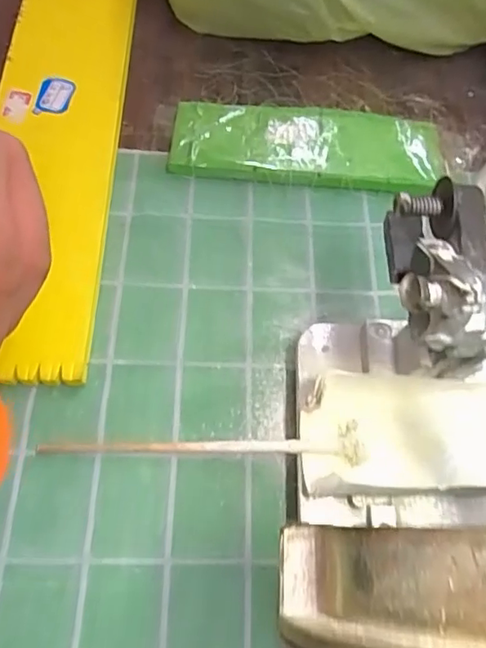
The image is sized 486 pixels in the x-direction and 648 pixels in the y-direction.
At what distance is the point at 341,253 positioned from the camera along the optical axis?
34.5 cm

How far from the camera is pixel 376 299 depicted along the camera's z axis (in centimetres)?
33.6

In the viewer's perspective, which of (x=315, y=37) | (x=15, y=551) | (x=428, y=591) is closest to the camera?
(x=428, y=591)

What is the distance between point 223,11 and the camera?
36.2cm

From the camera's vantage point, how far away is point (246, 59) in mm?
389

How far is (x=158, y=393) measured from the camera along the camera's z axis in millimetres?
308

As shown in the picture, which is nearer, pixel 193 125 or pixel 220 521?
pixel 220 521

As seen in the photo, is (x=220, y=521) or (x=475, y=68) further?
(x=475, y=68)

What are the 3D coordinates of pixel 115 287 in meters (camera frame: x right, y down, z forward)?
(-0.075, -0.023, 0.325)

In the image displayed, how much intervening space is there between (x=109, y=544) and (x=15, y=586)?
0.143 ft

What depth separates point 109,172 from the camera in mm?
354

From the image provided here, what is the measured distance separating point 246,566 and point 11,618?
10.7 centimetres

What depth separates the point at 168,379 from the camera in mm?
310

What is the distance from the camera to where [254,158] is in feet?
1.131

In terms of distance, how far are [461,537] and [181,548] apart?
0.196 m

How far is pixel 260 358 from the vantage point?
12.49 inches

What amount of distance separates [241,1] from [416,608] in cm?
35.8

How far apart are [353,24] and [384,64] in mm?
45

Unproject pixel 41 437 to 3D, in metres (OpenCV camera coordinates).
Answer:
(-0.103, 0.056, 0.296)

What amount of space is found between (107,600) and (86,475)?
55 millimetres

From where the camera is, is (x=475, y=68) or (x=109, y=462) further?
(x=475, y=68)

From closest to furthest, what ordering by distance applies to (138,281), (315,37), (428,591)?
(428,591) < (138,281) < (315,37)

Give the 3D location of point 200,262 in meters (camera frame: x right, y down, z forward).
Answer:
(-0.026, -0.039, 0.333)
